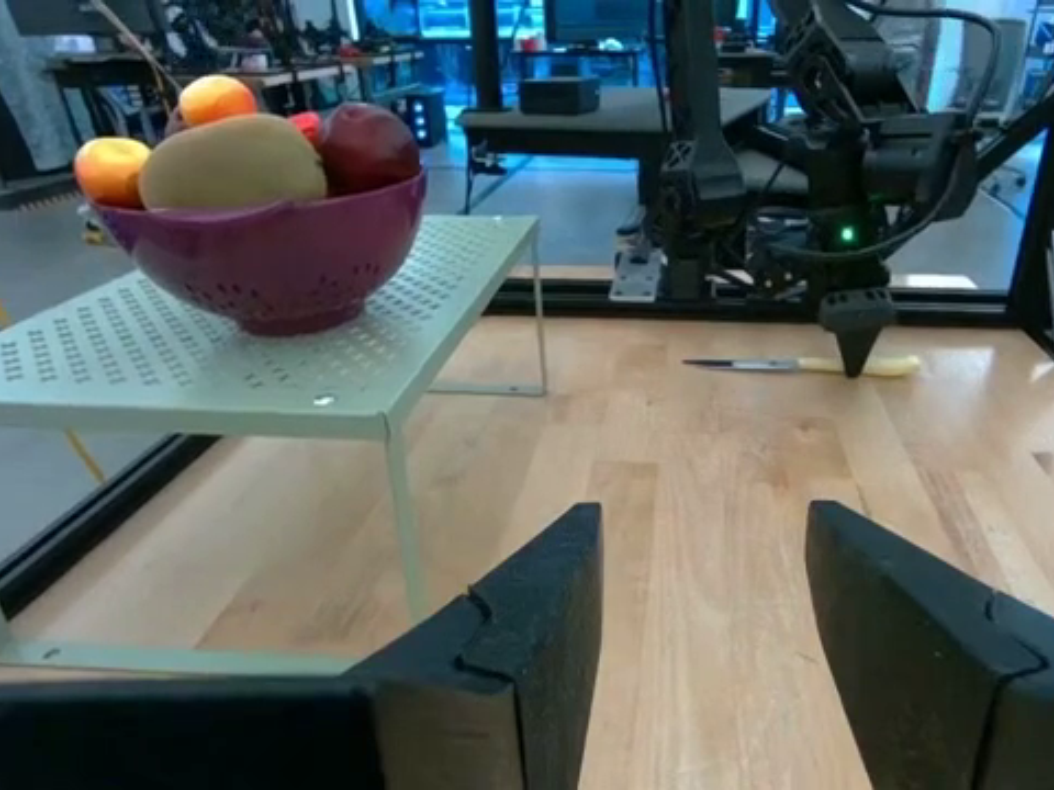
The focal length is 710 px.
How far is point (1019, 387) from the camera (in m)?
0.63
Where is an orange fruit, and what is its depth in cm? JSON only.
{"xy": [110, 161], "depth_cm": 29.1}
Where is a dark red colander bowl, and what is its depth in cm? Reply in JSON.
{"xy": [282, 266], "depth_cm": 30.2}
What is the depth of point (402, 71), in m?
4.52
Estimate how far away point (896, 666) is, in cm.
7.7
